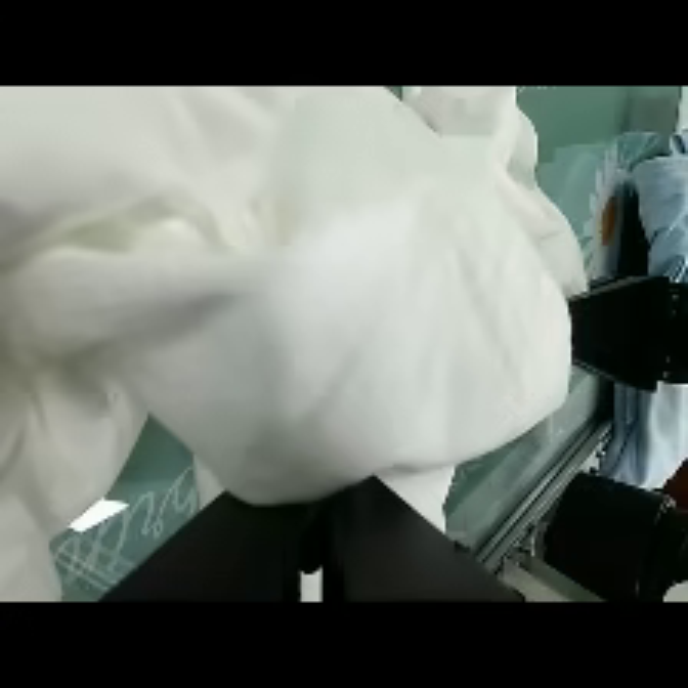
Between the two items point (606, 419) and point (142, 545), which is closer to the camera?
point (142, 545)

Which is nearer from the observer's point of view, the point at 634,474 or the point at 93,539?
the point at 93,539

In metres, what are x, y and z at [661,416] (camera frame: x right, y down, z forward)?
(0.334, 0.059, 0.723)

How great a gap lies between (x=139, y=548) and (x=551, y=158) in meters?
0.356

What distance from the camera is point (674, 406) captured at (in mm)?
736

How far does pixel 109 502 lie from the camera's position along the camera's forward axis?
9.40 inches

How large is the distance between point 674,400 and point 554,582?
0.295 meters

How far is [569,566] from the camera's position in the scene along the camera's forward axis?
0.573m

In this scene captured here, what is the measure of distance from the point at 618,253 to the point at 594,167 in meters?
0.115

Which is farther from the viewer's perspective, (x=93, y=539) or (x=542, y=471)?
(x=542, y=471)

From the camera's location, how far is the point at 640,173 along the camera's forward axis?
576mm

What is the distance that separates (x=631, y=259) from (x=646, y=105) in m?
0.126

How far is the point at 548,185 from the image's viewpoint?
0.474m

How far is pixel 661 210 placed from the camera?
567 millimetres

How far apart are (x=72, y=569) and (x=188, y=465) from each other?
0.173ft

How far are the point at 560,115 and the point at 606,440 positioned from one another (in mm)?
361

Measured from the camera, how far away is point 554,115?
1.502 ft

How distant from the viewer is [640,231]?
633mm

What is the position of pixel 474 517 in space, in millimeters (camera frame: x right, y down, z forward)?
(102, 107, 488)

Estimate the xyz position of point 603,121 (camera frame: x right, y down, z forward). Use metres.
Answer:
(0.203, -0.168, 0.529)

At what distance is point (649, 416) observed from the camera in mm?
708
